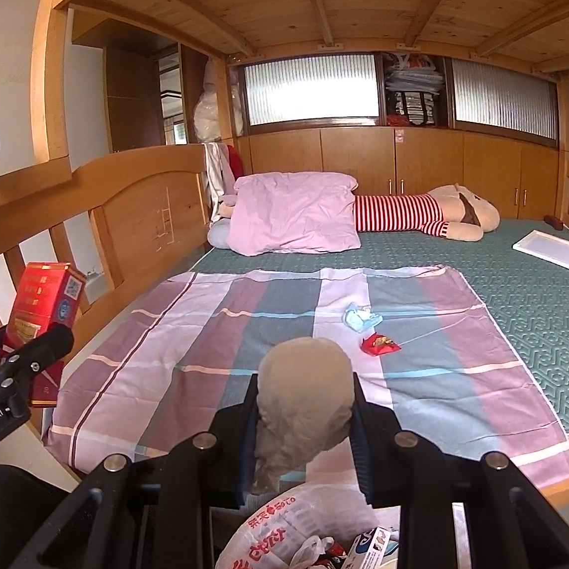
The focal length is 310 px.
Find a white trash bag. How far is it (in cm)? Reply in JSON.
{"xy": [261, 535], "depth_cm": 26.2}
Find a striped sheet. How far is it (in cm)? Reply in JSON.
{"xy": [222, 351], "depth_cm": 61.8}
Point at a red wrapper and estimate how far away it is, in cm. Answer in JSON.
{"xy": [379, 343], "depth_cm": 57.4}
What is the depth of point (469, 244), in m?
1.074
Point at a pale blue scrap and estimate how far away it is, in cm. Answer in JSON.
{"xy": [361, 317], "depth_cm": 65.7}
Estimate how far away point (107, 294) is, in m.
0.695
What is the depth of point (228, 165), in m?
1.333
